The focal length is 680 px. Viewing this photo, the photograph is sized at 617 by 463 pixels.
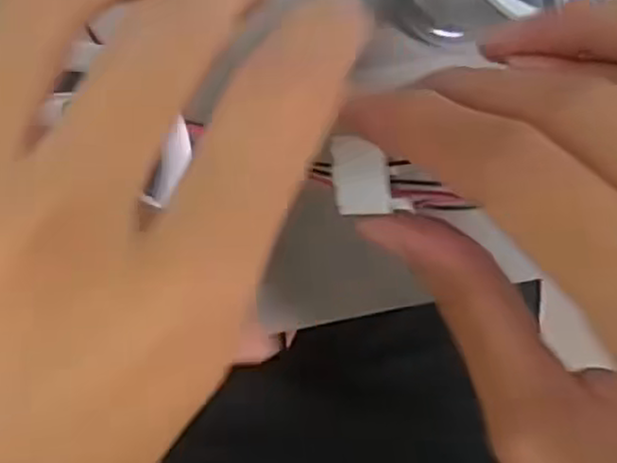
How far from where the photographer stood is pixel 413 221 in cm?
17.0

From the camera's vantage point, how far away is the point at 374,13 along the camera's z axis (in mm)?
220

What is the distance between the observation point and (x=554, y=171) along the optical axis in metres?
0.129

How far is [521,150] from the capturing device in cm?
13.4

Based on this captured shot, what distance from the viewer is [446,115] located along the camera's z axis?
0.475 feet

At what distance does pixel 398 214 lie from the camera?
0.171 meters
